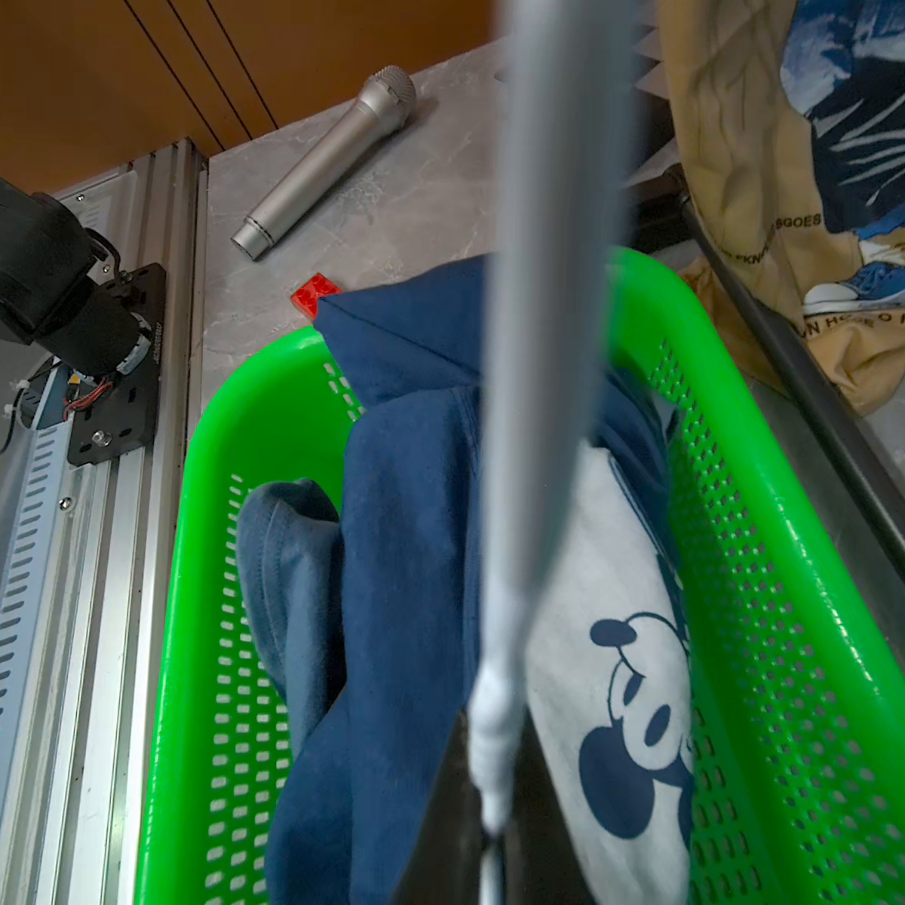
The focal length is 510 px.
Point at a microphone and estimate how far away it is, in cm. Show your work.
Position in the image: (333, 156)
Opposite edges: (234, 242), (411, 81)
Apparent size = √((411 − 234)² + (242 − 81)²) = 239 px
True size ≈ 23.1 cm
Distance = focal length × true size / apparent size = 510 × 23.1 / 239 = 49.3 cm
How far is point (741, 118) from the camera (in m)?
0.226
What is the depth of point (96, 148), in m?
0.605
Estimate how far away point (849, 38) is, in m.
0.222
